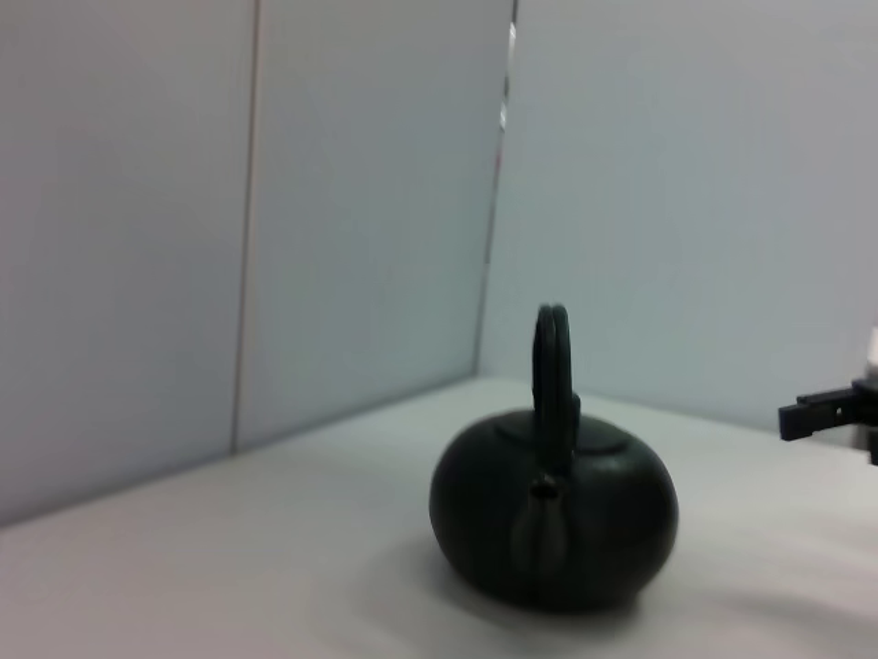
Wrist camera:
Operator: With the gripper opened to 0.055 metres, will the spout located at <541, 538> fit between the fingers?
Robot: Yes.
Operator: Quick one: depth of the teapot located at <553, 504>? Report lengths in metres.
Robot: 0.406 metres.
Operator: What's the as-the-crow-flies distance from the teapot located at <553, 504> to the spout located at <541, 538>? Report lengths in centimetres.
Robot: 1.8 centimetres.
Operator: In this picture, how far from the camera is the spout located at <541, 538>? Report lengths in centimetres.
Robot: 40.8 centimetres.
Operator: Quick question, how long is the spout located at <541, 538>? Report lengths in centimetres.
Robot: 5.0 centimetres.
